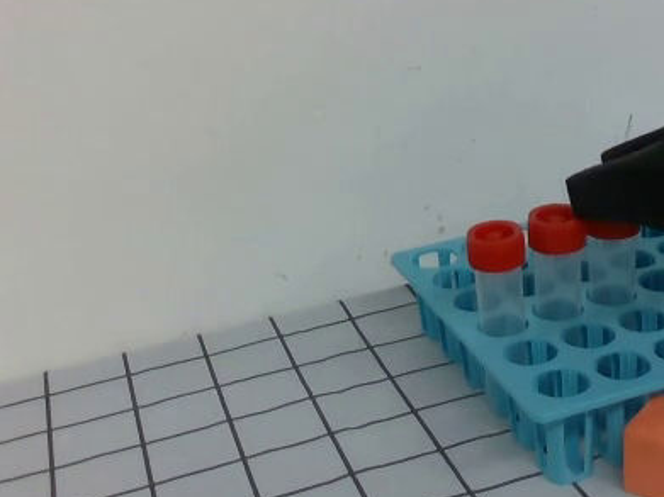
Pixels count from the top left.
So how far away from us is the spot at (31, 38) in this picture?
590 mm
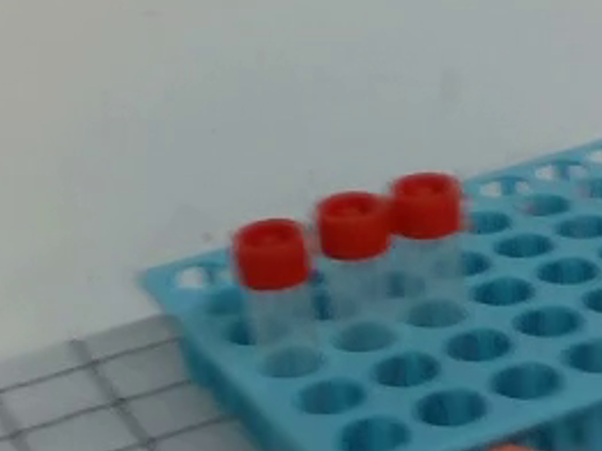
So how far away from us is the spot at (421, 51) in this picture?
732 mm
